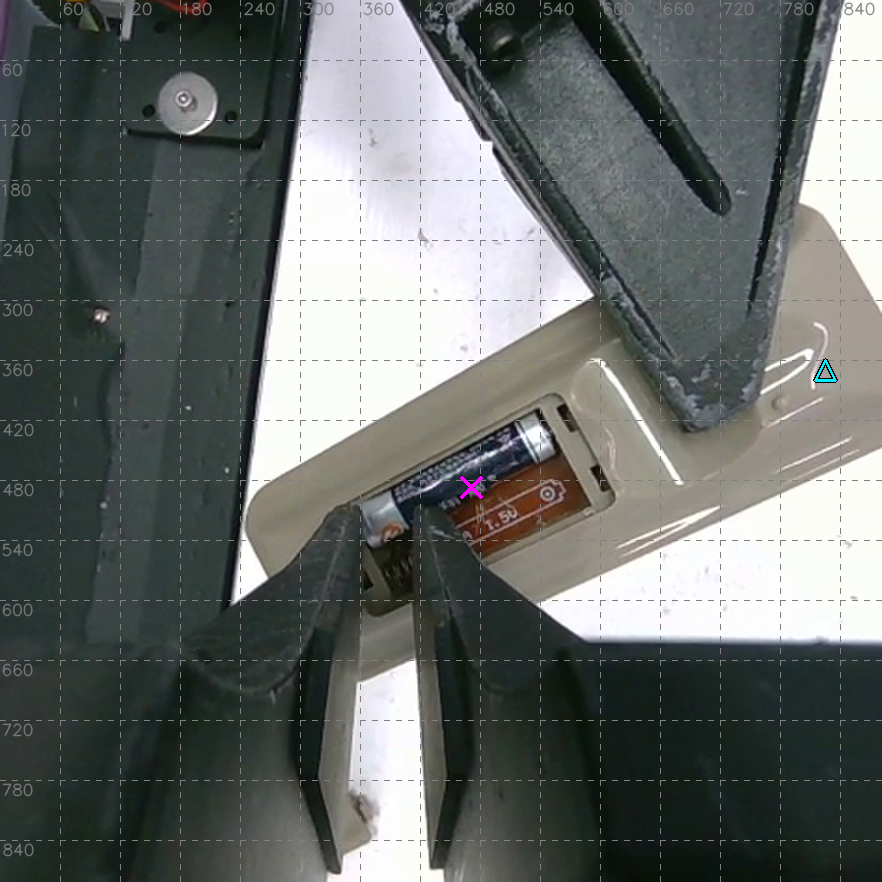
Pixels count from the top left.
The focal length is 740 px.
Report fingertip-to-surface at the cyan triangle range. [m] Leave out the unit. 0.085
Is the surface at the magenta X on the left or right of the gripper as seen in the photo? right
